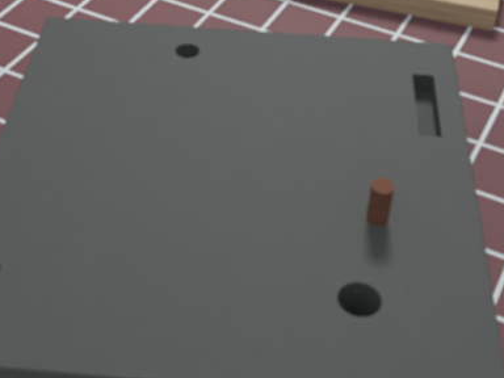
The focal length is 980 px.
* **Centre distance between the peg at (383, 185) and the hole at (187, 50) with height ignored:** 0.10 m
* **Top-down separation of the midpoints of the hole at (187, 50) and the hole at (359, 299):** 0.12 m
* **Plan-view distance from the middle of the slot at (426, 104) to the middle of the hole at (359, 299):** 0.09 m
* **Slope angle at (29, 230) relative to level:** 0 degrees
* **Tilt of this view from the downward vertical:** 46 degrees
